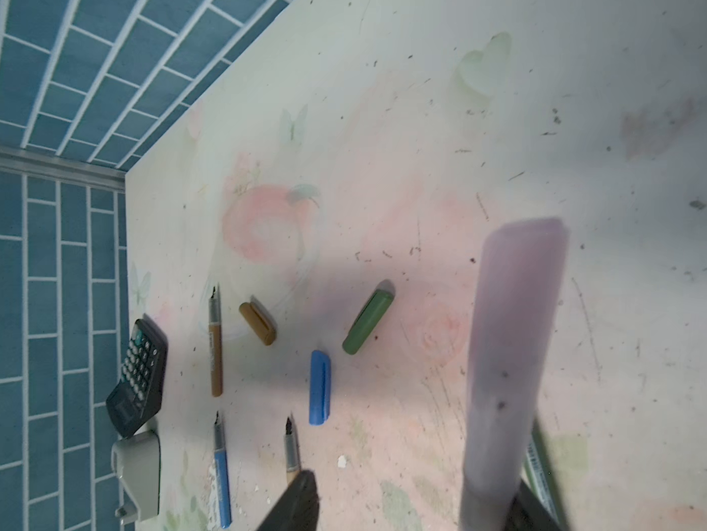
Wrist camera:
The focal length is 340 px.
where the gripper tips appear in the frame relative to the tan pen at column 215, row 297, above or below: Below.
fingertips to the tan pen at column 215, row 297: 39.9 centimetres.
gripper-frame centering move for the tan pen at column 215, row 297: Left: 22.3 centimetres, down: 10.7 centimetres.
